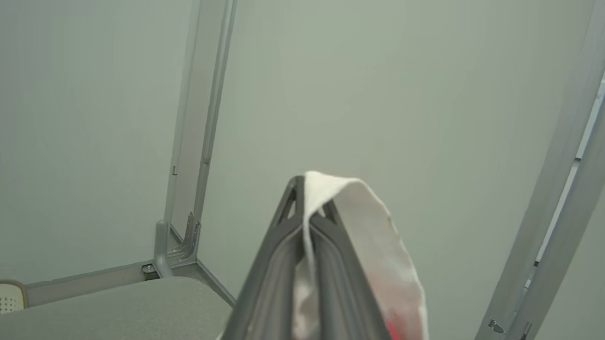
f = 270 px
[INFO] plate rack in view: N
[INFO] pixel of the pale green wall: [83, 102]
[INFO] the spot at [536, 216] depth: 415 millimetres
